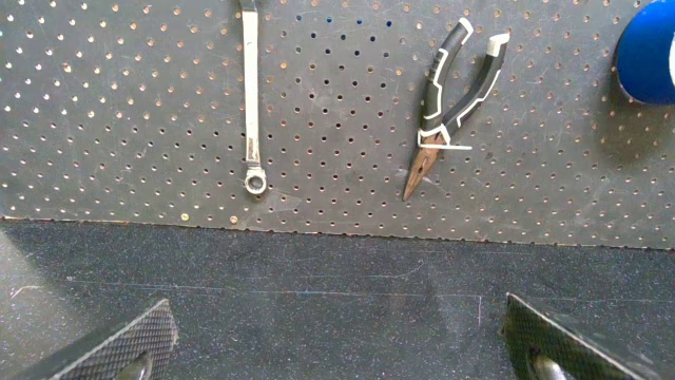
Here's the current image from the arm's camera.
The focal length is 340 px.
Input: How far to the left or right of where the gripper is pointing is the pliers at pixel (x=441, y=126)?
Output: 8.7 cm right
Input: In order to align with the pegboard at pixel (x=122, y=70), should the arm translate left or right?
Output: Left
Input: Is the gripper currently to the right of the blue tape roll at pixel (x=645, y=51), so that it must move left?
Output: No
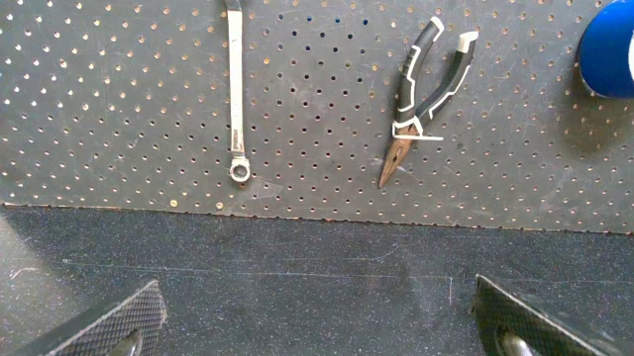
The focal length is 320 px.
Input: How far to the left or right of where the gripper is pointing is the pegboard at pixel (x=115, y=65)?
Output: 20.4 cm left
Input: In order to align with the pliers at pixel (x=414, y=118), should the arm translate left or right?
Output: Right
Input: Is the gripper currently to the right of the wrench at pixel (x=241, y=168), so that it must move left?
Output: Yes
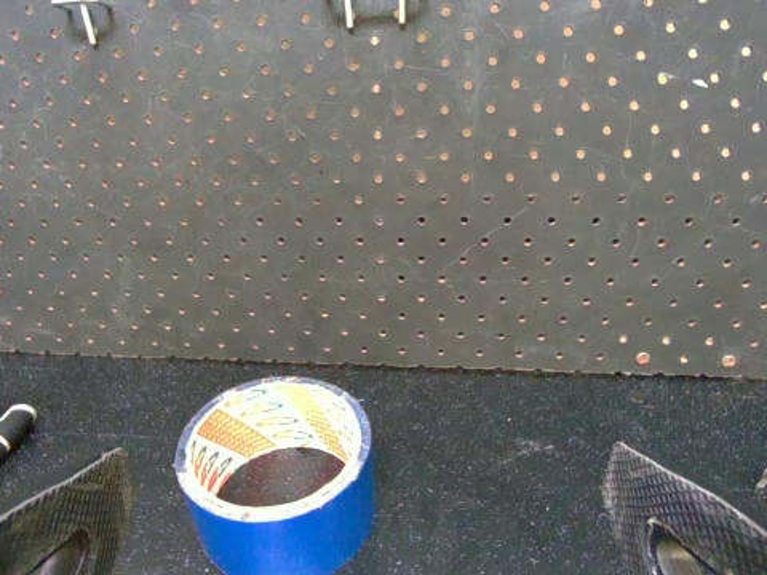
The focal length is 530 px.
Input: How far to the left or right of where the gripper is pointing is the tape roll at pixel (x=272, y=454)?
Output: 5.9 cm left
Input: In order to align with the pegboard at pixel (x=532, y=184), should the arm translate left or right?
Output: Right
